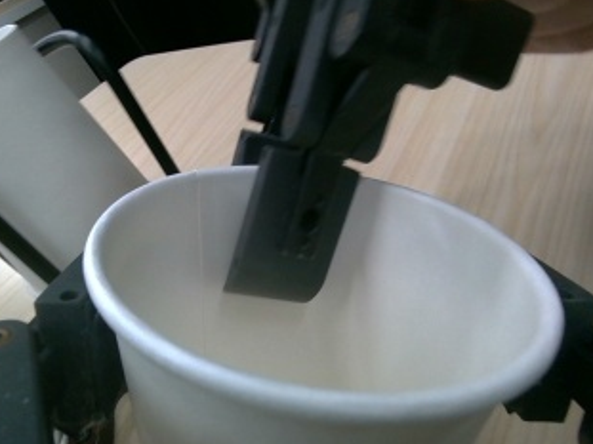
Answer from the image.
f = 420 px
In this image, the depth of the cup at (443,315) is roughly 8.7 cm.
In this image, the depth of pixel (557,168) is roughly 21.8 cm.
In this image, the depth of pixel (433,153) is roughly 25.1 cm.
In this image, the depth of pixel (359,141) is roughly 8.4 cm.
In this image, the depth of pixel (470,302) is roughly 8.3 cm.
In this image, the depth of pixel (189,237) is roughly 8.8 cm.
